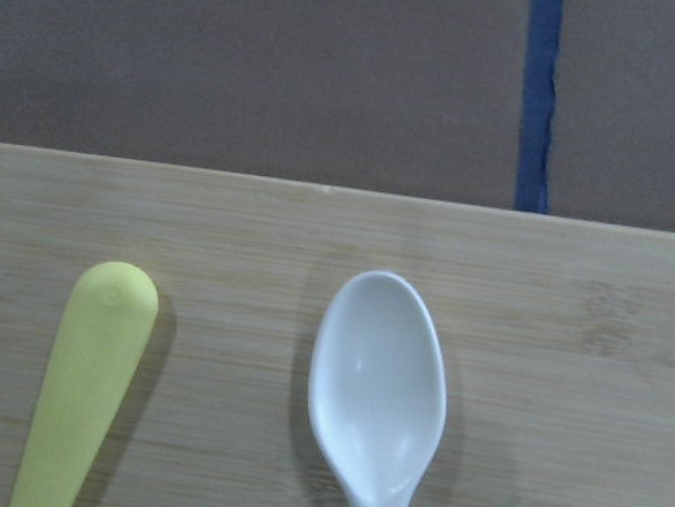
Prompt: Using depth, how far is the point at [157, 504] from the point at [346, 219] in mm?
Response: Best guess: 89 mm.

Prompt: How far away from the viewer does the point at [346, 219] sit in mm?
Response: It's roughly 169 mm from the lens.

Prompt: Nearer to camera: the point at [518, 54], or the point at [483, 447]?
Response: It's the point at [483, 447].

Prompt: How far away does the point at [308, 97] sit from the point where this was shot in mm?
Response: Close to 187 mm.

Prompt: Estimate the real-world distance between the point at [518, 54] and the point at [483, 447]. I need it in mm.
Response: Approximately 113 mm.

Prompt: How far does the camera sit from the point at [186, 269] in mm?
Response: Close to 168 mm.

